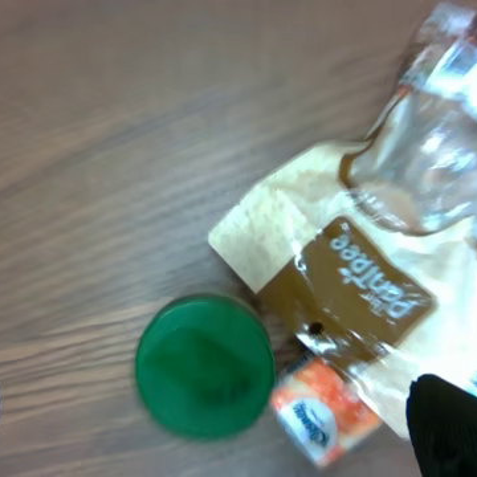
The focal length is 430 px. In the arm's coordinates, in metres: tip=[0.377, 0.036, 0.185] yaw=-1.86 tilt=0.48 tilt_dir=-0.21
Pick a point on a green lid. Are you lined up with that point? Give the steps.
Green lid: pixel (203, 362)
Spot straight below the gripper: (215, 323)
Error right in the picture ≈ -0.005 m
Error up in the picture ≈ -0.018 m
Picture right, in the arm's axes = (cos(yaw), sin(yaw)) = (cos(-1.86), sin(-1.86)) = (-0.285, -0.958)
Picture up, in the arm's axes = (-sin(yaw), cos(yaw)) = (0.958, -0.285)
Move = error right × picture right + error up × picture up = -0.005 × (-0.285, -0.958) + (-0.018) × (0.958, -0.285) = (-0.016, 0.010) m
New position = tip + move = (0.377, 0.036) + (-0.016, 0.010) = (0.361, 0.046) m
Distance to move = √((-0.016)² + 0.010²) = 0.019 m
Lined up (within 0.02 m)? 0.019 < 0.02, so yes
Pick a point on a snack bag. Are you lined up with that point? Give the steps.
Snack bag: pixel (388, 239)
Spot straight below the gripper: (215, 323)
Error right in the picture ≈ 0.092 m
Error up in the picture ≈ 0.040 m
Picture right, in the arm's axes = (cos(yaw), sin(yaw)) = (cos(-1.86), sin(-1.86)) = (-0.285, -0.958)
Picture up, in the arm's axes = (-sin(yaw), cos(yaw)) = (0.958, -0.285)
Move = error right × picture right + error up × picture up = 0.092 × (-0.285, -0.958) + 0.040 × (0.958, -0.285) = (0.012, -0.100) m
New position = tip + move = (0.377, 0.036) + (0.012, -0.100) = (0.389, -0.064) m
Distance to move = √(0.012² + (-0.100)²) = 0.101 m
Lined up (within 0.02 m)? 0.101 ≥ 0.02, so no
